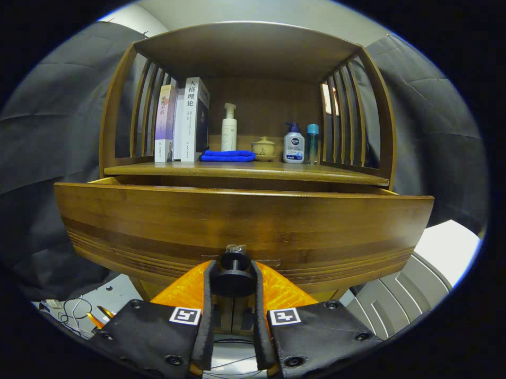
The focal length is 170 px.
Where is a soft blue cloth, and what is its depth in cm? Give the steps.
Location: (239, 155)
Edges: (201, 155), (254, 156)
Size in the image = √((254 − 201)² + (156 − 155)²) = 53 px
Physical size ≈ 13.3 cm
Distance from the camera = focal length × physical size / size in the image = 170 × 13.3 / 53 = 42.7 cm
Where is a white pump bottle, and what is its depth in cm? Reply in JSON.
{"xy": [229, 123], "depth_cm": 45.0}
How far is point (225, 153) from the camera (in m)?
0.42
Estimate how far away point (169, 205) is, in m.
0.14
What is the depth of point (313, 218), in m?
0.14
